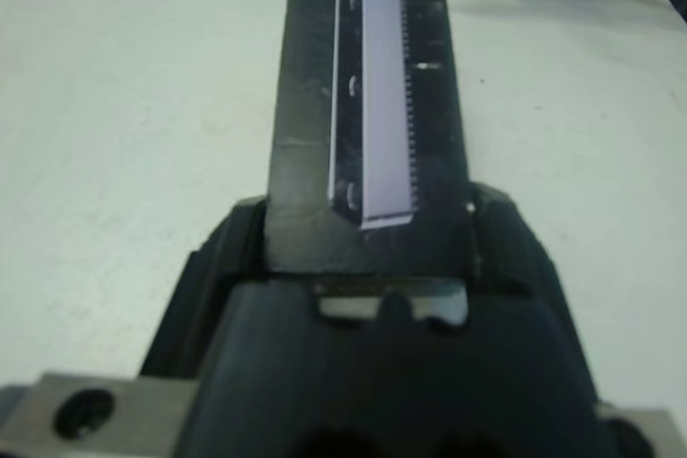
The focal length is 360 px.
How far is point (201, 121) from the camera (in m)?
0.137
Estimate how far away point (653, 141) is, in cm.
18.3
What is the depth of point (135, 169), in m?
0.121
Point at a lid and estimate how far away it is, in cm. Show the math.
Pixel: (367, 116)
Edge pixels: (275, 117), (460, 123)
Span in the image = sqrt((460 - 275)**2 + (123 - 117)**2) = 185 px
Actual span ~ 5.4 cm
Distance from the camera = focal length * actual span / span in the image = 360 * 5.4 / 185 = 10.5 cm
